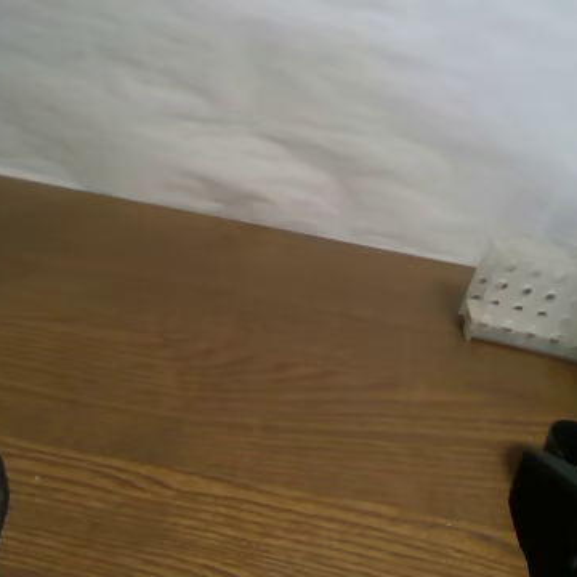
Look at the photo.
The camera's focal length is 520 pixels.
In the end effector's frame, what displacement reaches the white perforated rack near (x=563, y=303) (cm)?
Right 24.9 cm, then down 14.0 cm, then forward 34.7 cm.
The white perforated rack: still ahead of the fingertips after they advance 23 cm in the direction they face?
Yes.
